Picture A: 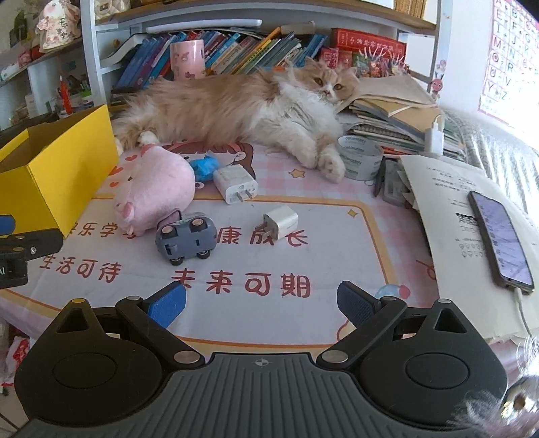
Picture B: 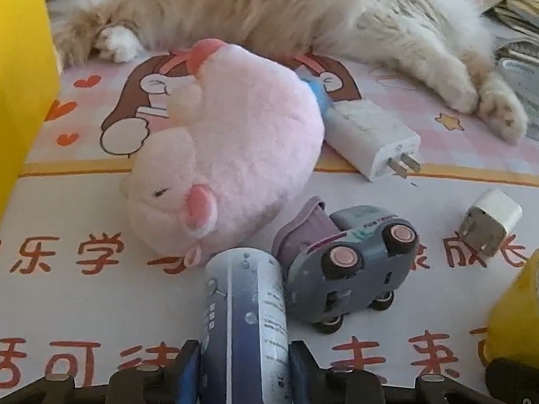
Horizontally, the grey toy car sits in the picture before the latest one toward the left.
